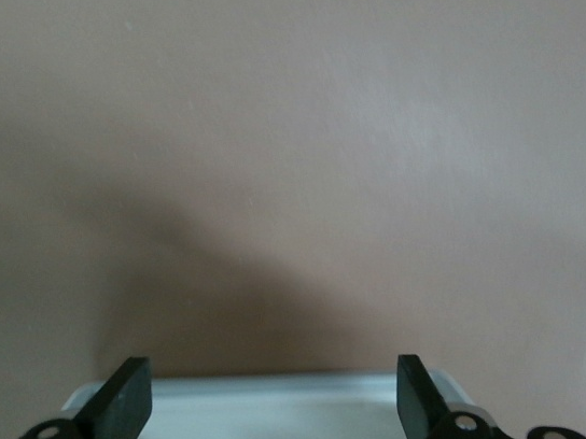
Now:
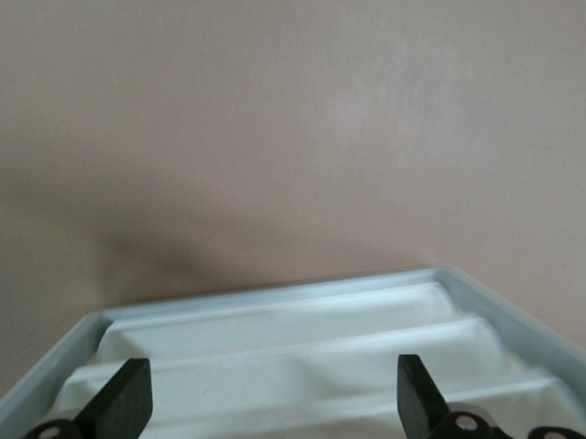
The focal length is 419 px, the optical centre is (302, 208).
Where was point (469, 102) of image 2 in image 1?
[485, 217]
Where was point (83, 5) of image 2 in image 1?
[111, 82]
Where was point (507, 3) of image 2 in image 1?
[535, 127]
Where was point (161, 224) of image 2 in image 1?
[163, 303]
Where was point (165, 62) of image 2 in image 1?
[187, 147]
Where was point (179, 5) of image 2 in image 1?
[209, 93]
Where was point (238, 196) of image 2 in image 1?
[245, 284]
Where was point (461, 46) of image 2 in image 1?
[485, 163]
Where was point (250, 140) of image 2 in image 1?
[264, 231]
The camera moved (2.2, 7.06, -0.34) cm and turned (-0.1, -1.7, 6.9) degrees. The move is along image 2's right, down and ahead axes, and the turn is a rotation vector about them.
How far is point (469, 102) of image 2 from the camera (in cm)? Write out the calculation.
Match in image 1: (485, 217)
Lens distortion: small
Without the rotation = (485, 217) rotated by (0.1, 1.7, -6.9) degrees = (500, 193)
Parallax in y = 193 − 102 = 91 px
Pixels from centre = 193 − 208 = -15 px
Depth = (focal length × move down − pixels from centre × move ahead) ÷ parallax = (419 × 7.06 − (-15) × (-0.34)) ÷ 91 = (2958.14 − 5.1) ÷ 91 = 2953.04 ÷ 91 = 32.5 cm
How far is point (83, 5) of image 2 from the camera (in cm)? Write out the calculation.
Match in image 1: (111, 82)
Lens distortion: small
Without the rotation = (111, 82) rotated by (0.1, 1.7, -6.9) degrees = (112, 106)
Parallax in y = 106 − 5 = 101 px
Pixels from centre = 106 − 208 = -102 px
Depth = (focal length × move down − pixels from centre × move ahead) ÷ parallax = (419 × 7.06 − (-102) × (-0.34)) ÷ 101 = (2958.14 − 34.68) ÷ 101 = 2923.46 ÷ 101 = 28.9 cm
